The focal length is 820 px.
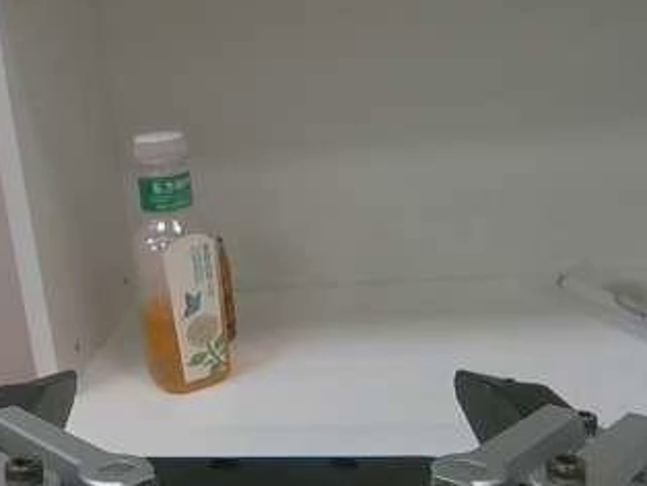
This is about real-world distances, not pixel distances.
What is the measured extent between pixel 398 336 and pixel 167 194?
247 mm

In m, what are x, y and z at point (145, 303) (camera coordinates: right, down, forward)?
(-0.141, 0.048, 0.634)

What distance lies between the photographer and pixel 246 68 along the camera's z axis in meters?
0.784

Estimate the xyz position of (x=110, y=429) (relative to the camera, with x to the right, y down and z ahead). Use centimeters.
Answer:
(-15.9, 13.9, 59.6)

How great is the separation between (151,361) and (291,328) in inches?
5.85

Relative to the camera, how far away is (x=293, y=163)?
0.812 meters

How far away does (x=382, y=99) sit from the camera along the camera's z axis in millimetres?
790

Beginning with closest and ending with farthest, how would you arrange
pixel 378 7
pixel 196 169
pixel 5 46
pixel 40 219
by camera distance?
pixel 5 46, pixel 40 219, pixel 378 7, pixel 196 169

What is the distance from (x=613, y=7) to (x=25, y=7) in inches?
20.36

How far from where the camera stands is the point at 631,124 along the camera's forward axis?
2.595 feet

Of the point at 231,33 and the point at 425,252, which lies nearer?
the point at 231,33

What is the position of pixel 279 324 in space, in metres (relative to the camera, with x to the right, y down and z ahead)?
(-0.043, 0.076, 0.762)

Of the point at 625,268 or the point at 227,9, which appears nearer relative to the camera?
the point at 227,9

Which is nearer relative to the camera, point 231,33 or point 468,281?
point 231,33

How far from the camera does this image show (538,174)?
80.8 centimetres

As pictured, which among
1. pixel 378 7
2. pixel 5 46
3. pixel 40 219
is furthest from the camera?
pixel 378 7

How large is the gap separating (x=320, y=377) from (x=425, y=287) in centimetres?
20.6

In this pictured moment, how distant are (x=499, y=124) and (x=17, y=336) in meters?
0.567

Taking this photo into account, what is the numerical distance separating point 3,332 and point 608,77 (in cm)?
68.7

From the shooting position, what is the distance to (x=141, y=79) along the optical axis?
0.790 meters

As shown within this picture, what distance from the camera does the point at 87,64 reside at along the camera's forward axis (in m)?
0.733

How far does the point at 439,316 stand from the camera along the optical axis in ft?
2.483

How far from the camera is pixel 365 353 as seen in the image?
69.6 centimetres
